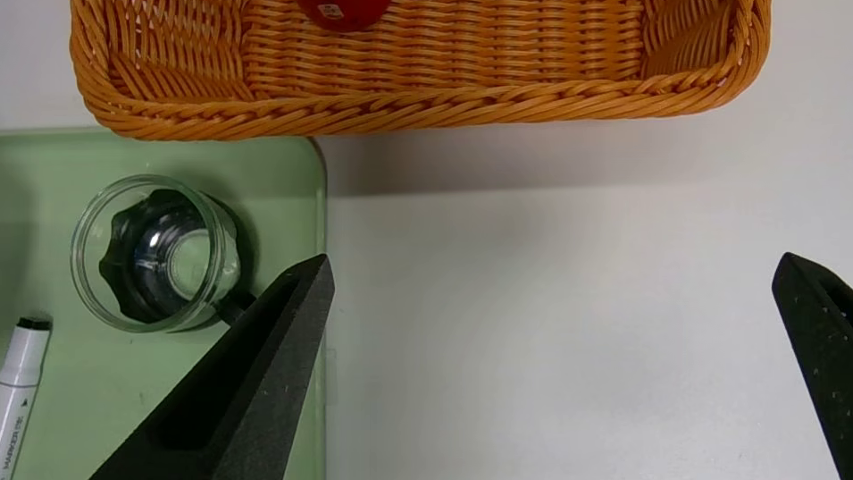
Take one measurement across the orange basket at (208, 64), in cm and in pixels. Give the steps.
True size: about 29.1 cm
Edge pixels: (71, 55), (765, 55)
Size in pixels = 765 - 71 = 694 px
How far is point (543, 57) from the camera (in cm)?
32.0
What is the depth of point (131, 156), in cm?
34.1
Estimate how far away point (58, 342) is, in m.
0.331
